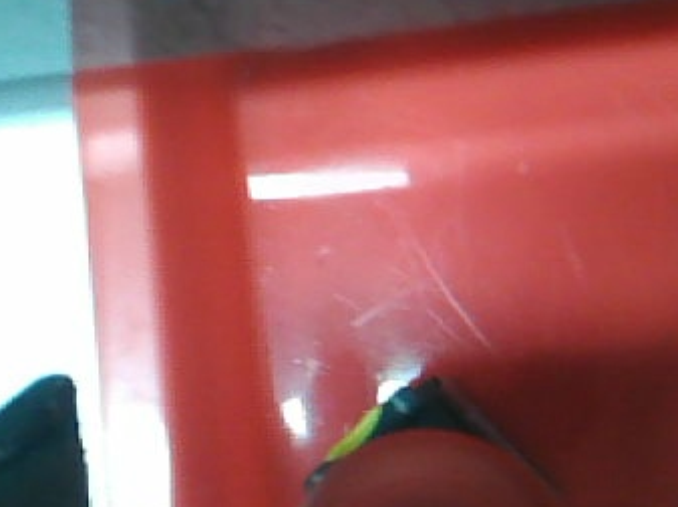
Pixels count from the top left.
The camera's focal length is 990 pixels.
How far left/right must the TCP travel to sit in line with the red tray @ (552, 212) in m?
Right 0.030 m

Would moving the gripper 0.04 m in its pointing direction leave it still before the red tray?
Yes

